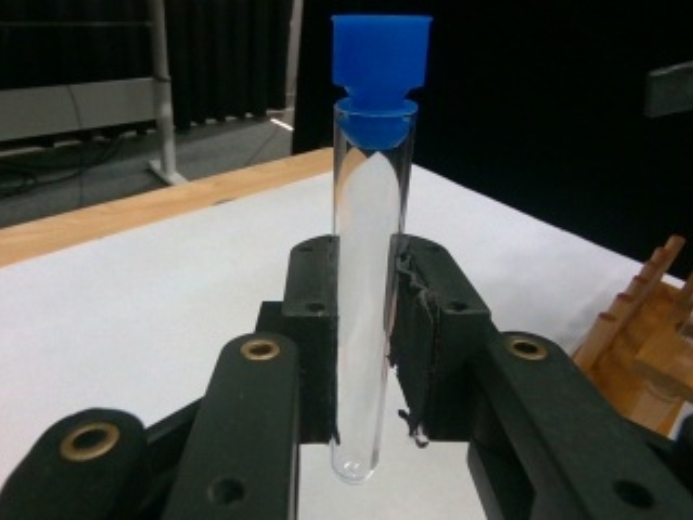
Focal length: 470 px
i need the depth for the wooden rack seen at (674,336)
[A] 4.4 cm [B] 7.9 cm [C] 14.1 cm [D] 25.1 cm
[D]
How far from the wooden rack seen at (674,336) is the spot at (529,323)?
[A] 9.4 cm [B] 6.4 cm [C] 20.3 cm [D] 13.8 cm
[D]
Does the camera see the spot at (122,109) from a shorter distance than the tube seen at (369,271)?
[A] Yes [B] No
[B]
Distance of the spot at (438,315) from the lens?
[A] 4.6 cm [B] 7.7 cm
[B]
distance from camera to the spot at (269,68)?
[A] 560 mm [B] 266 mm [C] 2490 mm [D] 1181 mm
[C]
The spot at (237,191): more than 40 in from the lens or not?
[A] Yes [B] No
[B]
